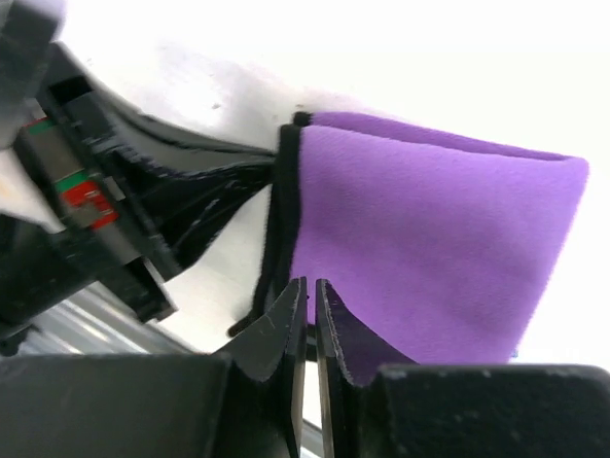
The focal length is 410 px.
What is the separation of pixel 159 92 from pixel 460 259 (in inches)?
7.65

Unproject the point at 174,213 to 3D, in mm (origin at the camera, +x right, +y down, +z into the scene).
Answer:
(-59, -7, 183)

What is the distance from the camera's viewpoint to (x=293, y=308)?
0.112 m

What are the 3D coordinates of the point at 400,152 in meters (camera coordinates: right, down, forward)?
(0.044, -0.035, 0.188)

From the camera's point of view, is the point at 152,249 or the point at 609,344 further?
the point at 609,344

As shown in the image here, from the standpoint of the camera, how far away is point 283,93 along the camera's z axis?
22.4cm

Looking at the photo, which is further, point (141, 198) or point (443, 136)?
point (443, 136)

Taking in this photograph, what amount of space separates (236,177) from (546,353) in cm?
20.0

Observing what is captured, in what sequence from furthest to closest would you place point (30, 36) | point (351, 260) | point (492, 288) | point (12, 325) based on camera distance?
1. point (351, 260)
2. point (492, 288)
3. point (12, 325)
4. point (30, 36)

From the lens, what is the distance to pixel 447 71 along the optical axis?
0.198 meters

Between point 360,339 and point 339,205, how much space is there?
0.124 metres

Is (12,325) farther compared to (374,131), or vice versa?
(374,131)

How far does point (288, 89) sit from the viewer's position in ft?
0.728

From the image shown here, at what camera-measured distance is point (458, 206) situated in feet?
0.613

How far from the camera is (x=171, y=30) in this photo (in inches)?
9.06

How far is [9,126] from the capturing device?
0.088 m

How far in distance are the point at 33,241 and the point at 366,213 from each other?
0.460ft

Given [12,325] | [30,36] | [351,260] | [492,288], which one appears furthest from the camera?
[351,260]

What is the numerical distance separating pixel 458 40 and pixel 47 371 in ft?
0.696

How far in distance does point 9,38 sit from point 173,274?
0.127 m

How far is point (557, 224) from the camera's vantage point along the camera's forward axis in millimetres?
181

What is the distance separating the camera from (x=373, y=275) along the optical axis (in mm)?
218

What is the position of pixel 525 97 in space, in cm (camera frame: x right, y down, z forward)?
(10.6, -6.3, 19.2)
